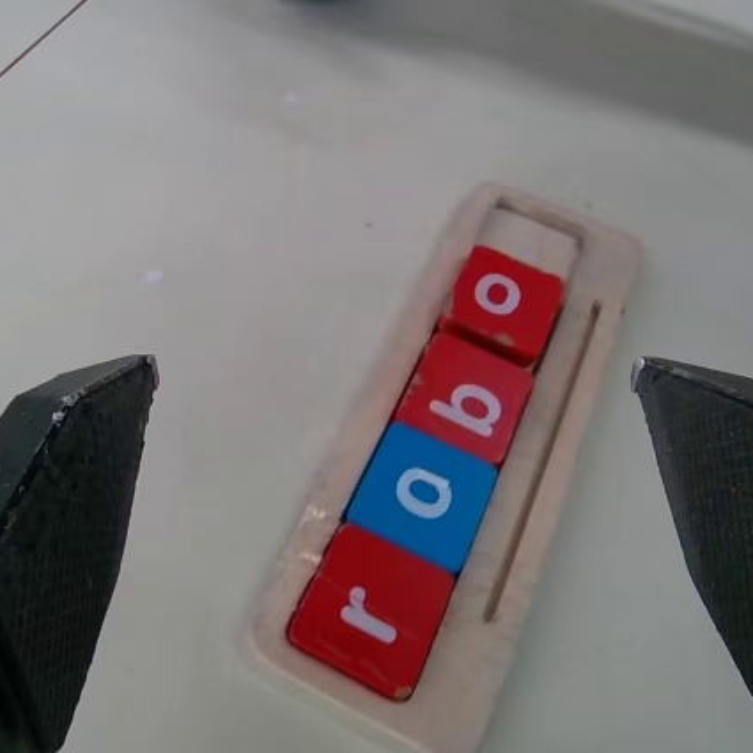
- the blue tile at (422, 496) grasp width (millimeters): 30
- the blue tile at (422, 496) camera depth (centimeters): 17
